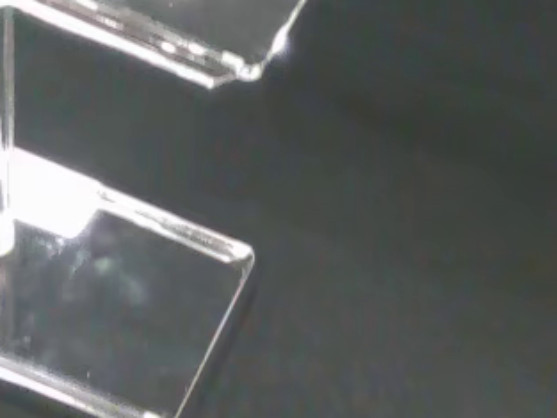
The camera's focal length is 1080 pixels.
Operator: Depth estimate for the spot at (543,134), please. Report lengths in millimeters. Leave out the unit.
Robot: 559
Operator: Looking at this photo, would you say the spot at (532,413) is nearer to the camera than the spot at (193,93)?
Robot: yes
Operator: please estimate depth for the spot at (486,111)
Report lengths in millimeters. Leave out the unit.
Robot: 562
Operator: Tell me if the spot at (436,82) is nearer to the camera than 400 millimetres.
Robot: no
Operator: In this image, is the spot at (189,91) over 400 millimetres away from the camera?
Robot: yes
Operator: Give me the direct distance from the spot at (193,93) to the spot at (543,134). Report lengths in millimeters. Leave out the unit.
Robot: 182
